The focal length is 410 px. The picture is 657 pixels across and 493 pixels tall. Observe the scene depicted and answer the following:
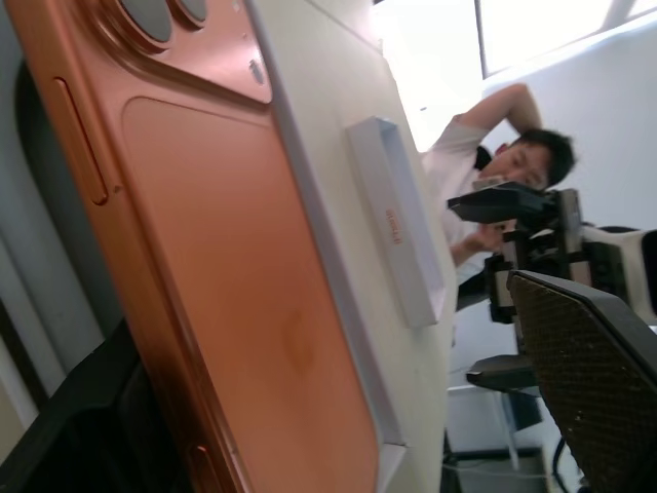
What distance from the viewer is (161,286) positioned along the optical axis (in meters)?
0.063

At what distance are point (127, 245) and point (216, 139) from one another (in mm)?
48

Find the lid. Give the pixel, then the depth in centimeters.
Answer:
[395, 231], 36.8 centimeters

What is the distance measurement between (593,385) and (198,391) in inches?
2.59

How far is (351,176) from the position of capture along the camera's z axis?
339 millimetres

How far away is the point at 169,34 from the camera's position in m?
0.086

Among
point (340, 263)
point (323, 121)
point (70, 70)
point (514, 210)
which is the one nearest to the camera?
point (70, 70)

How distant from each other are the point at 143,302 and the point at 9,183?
0.044 metres

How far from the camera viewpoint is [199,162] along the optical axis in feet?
0.291

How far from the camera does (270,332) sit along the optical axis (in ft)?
0.322

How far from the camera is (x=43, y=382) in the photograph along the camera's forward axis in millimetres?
74

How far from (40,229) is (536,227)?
0.222 metres

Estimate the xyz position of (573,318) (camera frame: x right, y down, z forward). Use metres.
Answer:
(0.044, 0.013, 0.072)

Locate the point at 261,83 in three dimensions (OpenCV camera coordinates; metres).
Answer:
(-0.023, -0.055, 0.136)

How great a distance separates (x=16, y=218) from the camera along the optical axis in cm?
7.8

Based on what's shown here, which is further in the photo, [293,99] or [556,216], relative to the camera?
[293,99]

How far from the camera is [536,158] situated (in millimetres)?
940
